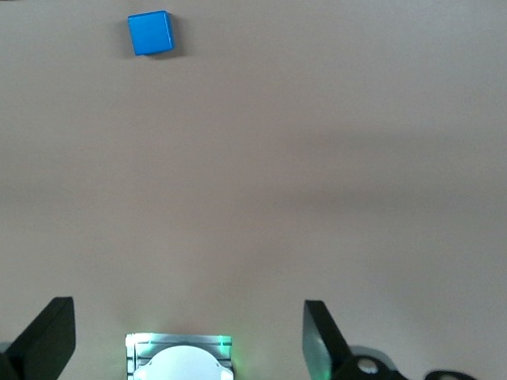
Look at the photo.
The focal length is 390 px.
1. In the wrist view, how should the gripper be shifted to sit in line with the blue block at (150, 28) in inches?
2.9 inches left, 7.7 inches up
2. Find the depth of the blue block at (150, 28). Report lengths in inches.
19.6 inches
